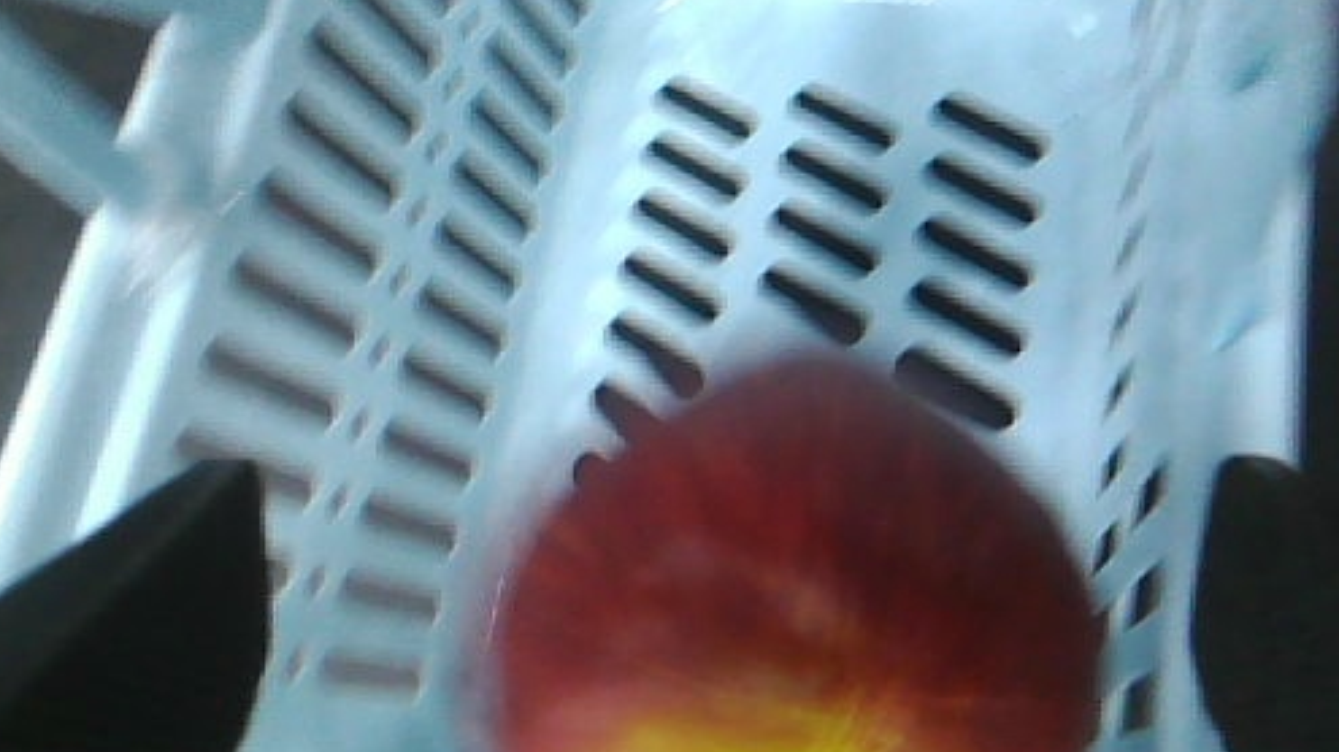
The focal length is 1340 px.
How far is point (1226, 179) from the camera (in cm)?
19.8
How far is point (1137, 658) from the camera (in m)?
0.229
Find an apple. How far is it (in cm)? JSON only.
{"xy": [799, 642], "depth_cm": 14.5}
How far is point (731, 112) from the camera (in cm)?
39.7
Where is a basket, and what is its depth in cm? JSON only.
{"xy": [661, 6], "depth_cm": 40.0}
